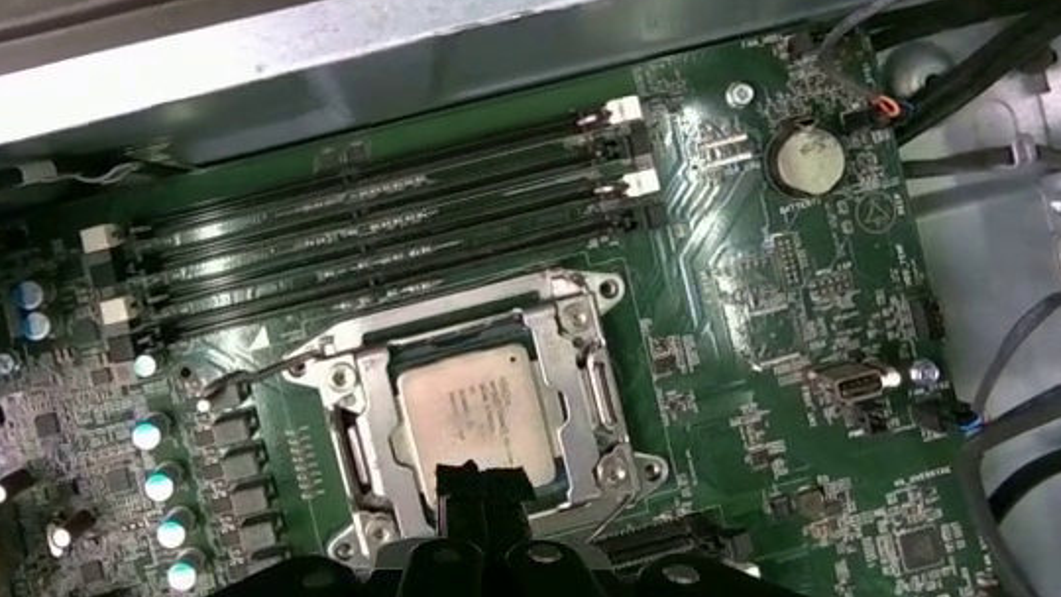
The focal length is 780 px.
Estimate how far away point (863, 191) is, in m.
0.232
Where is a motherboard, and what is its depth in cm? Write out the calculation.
Pixel: (637, 283)
Edges: (4, 541), (941, 330)
Size in pixels = sqrt((941 - 4)^2 + (541 - 330)^2) = 960 px
True size ≈ 27.9 cm
Distance = focal length * true size / size in pixels = 780 * 27.9 / 960 = 22.7 cm
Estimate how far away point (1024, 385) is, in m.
0.247
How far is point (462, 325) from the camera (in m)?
0.221
